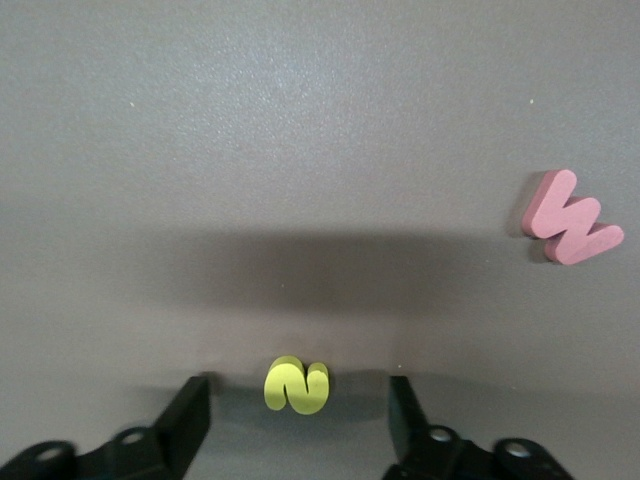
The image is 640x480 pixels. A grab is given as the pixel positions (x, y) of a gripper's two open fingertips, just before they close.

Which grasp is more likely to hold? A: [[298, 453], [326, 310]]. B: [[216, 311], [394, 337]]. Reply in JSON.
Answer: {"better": "A", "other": "misses"}

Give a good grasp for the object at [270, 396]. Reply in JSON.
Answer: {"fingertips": [[285, 427], [309, 334]]}

